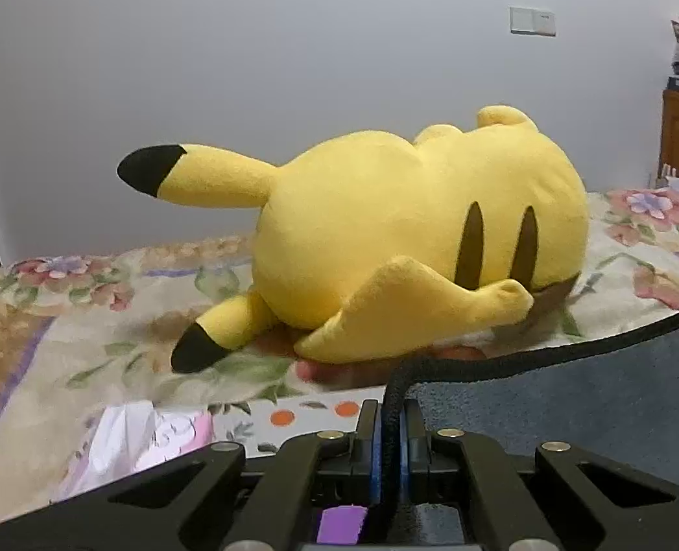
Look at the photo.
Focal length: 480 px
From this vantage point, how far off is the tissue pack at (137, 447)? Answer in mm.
Approximately 285 mm.
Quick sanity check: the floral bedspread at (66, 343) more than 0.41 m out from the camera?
yes
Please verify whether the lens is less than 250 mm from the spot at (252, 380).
no
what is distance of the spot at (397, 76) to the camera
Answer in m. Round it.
Depth: 1.45 m.
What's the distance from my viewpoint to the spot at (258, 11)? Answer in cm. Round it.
Its depth is about 133 cm.
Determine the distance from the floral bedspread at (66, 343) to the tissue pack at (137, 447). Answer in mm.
Around 353 mm, point to point.
